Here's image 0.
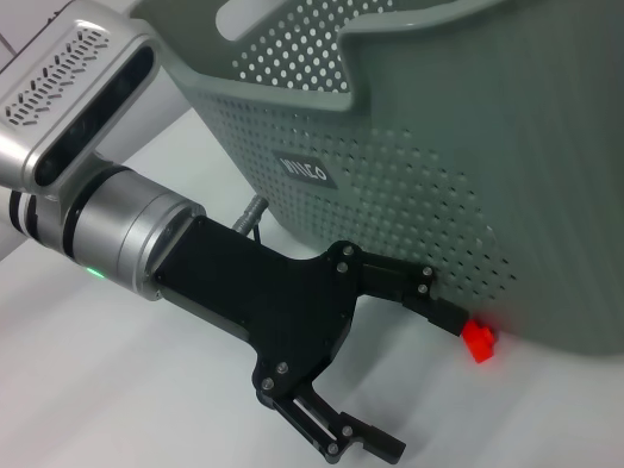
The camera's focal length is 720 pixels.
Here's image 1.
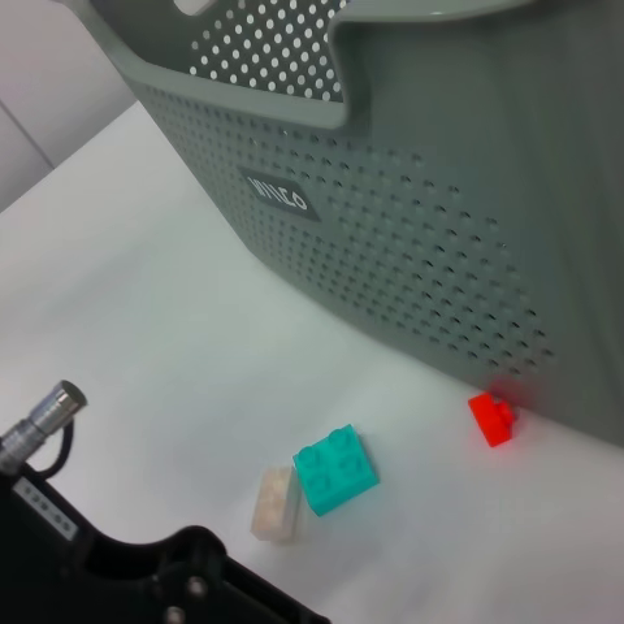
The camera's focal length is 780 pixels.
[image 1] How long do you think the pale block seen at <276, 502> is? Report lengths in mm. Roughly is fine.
35mm.
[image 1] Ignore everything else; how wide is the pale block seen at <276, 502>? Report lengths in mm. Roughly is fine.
20mm.
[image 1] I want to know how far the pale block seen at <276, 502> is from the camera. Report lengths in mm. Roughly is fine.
354mm.
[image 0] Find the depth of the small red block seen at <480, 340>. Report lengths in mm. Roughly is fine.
373mm.
